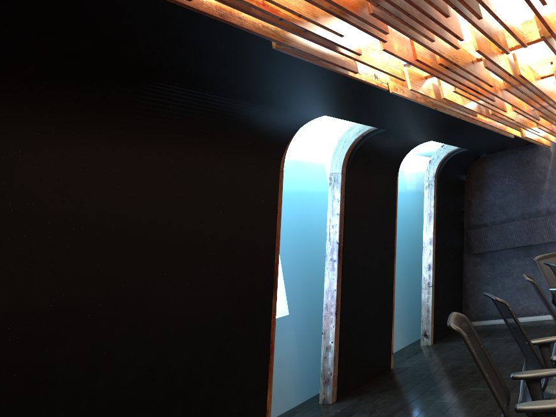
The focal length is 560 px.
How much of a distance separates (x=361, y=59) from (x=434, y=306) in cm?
704

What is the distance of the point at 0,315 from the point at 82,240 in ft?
2.24

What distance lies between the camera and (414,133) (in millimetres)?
7310

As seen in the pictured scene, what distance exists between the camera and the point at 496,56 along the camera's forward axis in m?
4.39

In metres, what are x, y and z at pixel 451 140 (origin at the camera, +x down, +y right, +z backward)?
(-1.00, 2.58, -8.28)

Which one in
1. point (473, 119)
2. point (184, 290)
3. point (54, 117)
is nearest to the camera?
point (54, 117)

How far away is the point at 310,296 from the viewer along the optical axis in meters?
8.10

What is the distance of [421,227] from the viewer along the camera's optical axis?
39.2 ft

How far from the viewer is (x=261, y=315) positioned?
5.84 metres

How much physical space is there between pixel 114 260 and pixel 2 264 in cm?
85

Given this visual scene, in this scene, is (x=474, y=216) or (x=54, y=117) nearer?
(x=54, y=117)

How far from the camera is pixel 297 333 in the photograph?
303 inches

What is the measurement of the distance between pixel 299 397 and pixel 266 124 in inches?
150

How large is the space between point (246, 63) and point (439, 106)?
260cm

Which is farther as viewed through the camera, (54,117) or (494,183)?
(494,183)

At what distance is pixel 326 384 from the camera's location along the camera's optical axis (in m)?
7.23

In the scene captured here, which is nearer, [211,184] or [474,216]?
[211,184]

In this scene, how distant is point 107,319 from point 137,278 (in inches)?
14.3

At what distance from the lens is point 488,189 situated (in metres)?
10.8

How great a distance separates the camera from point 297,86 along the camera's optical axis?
450 centimetres

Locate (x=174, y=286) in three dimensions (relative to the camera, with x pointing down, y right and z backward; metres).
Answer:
(0.62, -0.85, -4.82)

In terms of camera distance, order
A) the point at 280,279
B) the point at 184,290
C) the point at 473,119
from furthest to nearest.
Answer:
the point at 280,279
the point at 473,119
the point at 184,290

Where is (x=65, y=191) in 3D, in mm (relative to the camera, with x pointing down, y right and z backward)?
(-117, -1439, -3881)
